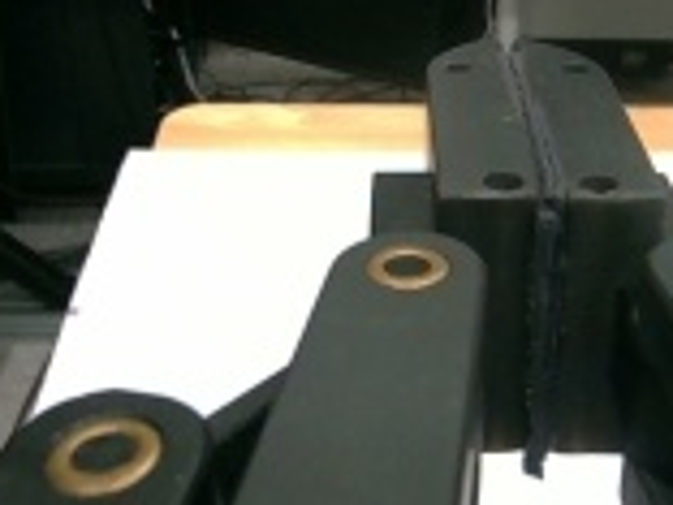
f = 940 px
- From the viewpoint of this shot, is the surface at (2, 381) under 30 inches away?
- no
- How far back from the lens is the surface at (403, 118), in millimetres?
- 555 millimetres or so.
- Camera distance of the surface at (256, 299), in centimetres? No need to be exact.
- The depth is 36 centimetres.
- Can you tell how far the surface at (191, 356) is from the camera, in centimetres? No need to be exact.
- That's 33 centimetres.
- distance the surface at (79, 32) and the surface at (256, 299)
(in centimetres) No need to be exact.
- Just about 128 centimetres.
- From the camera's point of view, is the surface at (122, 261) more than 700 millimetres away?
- no
